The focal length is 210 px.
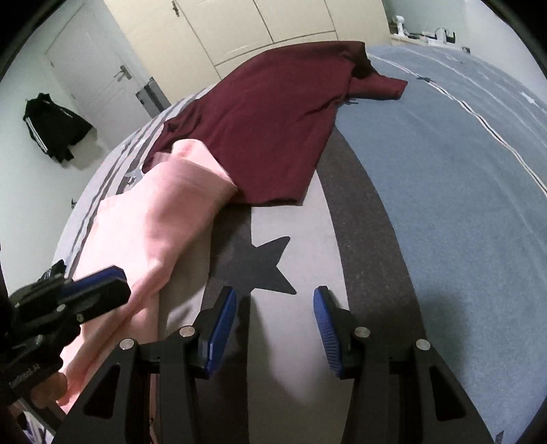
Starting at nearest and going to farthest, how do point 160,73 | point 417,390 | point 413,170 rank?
point 417,390 → point 413,170 → point 160,73

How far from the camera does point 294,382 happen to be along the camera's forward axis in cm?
9.4

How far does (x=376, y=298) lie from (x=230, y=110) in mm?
265

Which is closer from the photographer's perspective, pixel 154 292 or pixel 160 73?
pixel 154 292

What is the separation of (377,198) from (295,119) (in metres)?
0.136

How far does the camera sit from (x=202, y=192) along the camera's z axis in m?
0.154

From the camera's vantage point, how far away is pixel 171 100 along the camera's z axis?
108.5 centimetres

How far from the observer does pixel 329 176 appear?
165mm

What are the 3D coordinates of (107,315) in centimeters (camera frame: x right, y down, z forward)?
(-12.0, 5.6, 11.0)

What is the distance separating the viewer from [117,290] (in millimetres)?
95

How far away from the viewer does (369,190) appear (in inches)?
5.71

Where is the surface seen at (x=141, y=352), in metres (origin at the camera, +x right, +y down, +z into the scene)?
(-0.053, 0.047, 0.063)

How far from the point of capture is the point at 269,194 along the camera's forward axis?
16.8cm

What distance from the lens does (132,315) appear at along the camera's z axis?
0.410ft

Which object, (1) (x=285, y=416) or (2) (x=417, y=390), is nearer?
(2) (x=417, y=390)

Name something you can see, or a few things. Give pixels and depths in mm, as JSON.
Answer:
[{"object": "striped bedspread", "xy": [342, 239], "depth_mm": 132}, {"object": "maroon garment", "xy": [274, 113], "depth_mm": 217}]

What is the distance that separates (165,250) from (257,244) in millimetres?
70

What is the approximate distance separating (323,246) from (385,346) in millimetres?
80
